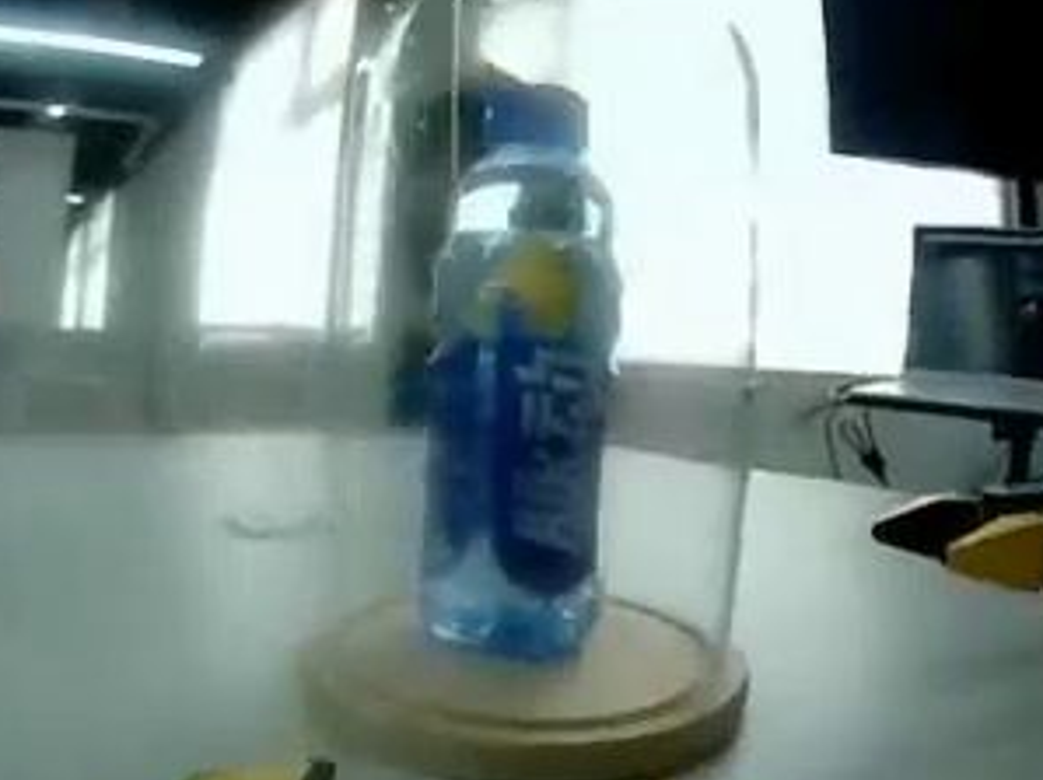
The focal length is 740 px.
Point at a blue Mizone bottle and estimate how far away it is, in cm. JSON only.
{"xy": [523, 274], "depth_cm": 24.6}
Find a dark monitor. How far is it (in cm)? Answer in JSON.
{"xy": [1020, 64], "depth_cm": 72.6}
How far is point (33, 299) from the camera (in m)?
4.33
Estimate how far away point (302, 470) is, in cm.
81.6
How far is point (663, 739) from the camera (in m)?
0.21
